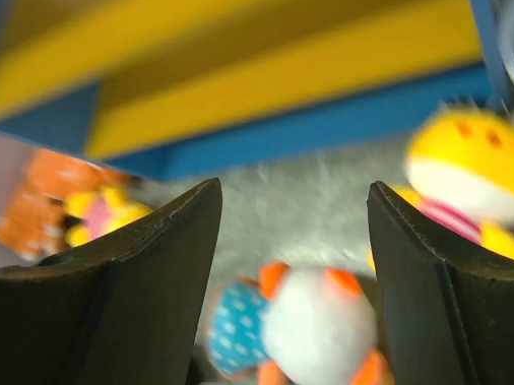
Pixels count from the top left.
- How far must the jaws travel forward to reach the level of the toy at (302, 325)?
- ~2.1 cm.
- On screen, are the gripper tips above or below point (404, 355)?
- Above.
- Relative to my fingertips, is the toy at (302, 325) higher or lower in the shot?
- Lower.
